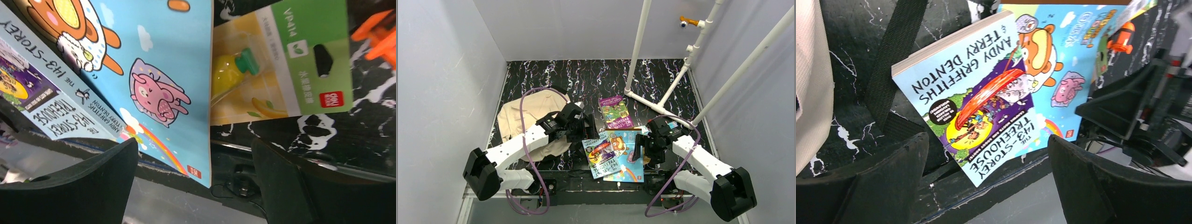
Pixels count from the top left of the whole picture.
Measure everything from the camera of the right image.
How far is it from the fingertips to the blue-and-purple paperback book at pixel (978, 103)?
The blue-and-purple paperback book at pixel (978, 103) lies roughly 9.3 cm from the fingertips.
